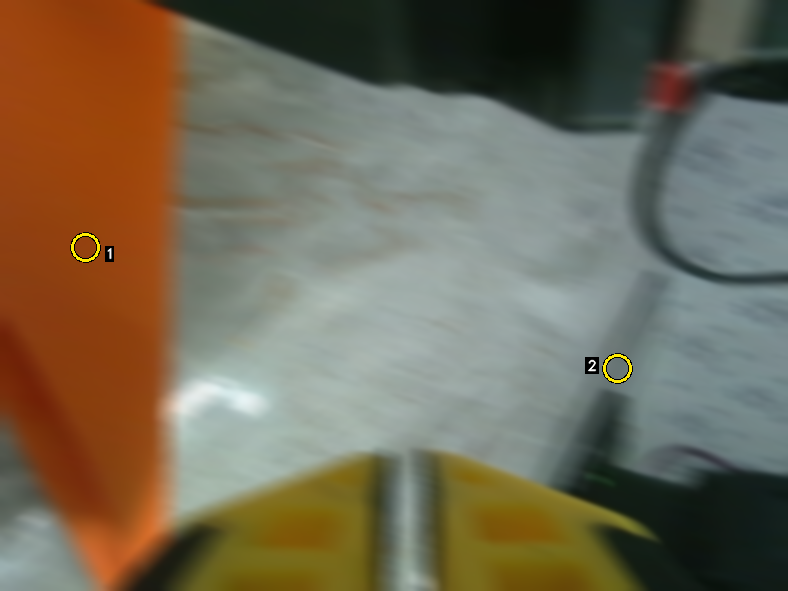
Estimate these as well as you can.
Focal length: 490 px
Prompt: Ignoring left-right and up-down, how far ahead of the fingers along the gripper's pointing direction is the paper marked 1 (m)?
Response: 0.015

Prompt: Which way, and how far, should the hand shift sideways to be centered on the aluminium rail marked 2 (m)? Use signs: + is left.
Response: -0.187

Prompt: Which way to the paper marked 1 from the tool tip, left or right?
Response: left

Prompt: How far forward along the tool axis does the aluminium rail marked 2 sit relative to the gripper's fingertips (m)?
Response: 0.289

